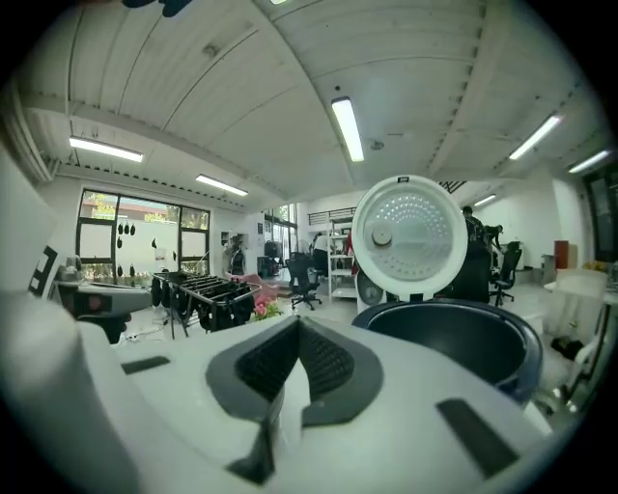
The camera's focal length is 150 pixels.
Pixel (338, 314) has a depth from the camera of 2.4 metres.
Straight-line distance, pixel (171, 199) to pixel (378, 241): 4.6 metres.
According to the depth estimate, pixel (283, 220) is 5.0 metres from the camera.
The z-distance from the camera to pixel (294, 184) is 3.6 metres.
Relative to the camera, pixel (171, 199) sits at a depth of 3.0 metres.
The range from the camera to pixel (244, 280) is 1.8 metres.
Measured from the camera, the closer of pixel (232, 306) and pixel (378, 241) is pixel (378, 241).
